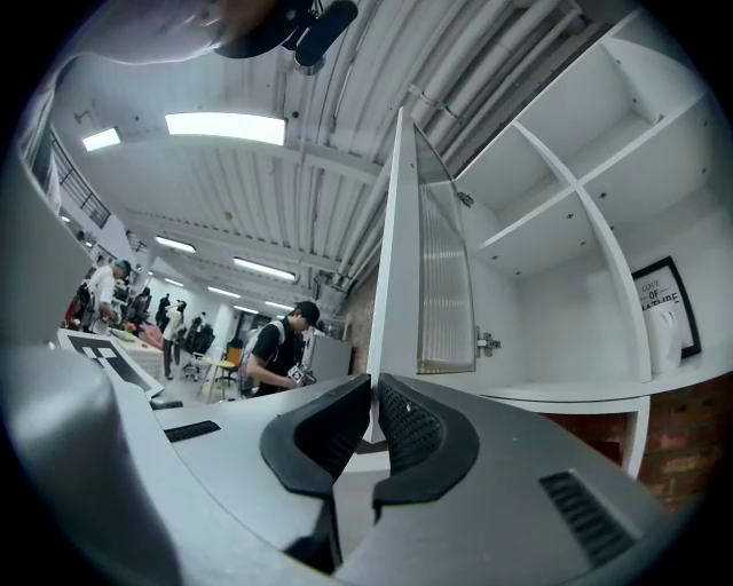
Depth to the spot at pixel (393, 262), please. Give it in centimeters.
13.8 cm
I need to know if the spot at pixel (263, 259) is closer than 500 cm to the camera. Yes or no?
Yes
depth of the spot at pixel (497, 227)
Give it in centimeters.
52.1 cm
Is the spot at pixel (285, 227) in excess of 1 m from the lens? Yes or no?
Yes
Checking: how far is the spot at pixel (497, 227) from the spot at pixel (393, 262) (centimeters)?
61.2 cm
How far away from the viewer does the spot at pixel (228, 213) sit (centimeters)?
202.7 cm
